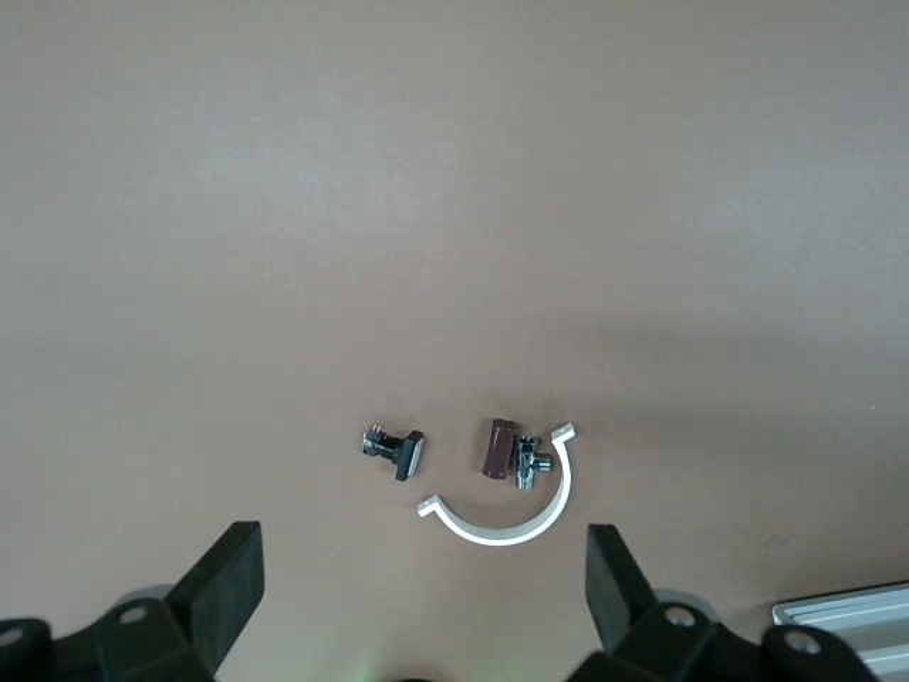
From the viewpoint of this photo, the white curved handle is 63.0cm away.
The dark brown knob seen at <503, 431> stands 2.5cm high.
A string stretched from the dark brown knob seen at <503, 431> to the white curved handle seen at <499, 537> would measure 13.2cm.
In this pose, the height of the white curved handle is 2.3cm.
